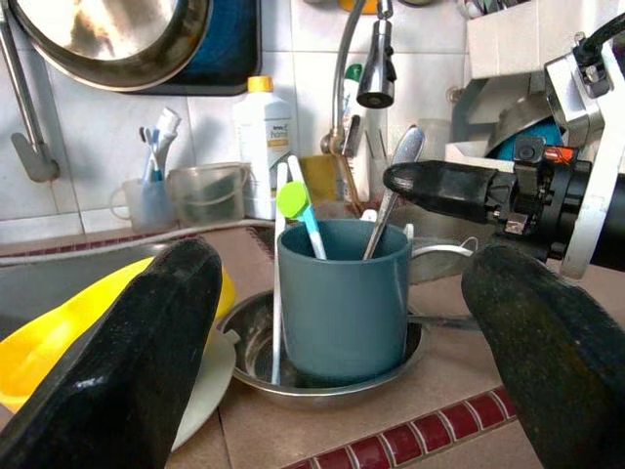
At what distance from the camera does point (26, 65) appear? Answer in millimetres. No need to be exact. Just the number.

558

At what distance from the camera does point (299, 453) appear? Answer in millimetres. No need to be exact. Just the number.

204

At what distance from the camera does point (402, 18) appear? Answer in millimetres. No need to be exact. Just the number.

756

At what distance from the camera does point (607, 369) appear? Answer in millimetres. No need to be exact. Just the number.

58

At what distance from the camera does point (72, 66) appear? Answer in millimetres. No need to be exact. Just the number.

548

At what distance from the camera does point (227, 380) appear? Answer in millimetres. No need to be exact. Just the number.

222

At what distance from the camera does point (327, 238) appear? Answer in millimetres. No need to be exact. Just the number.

278

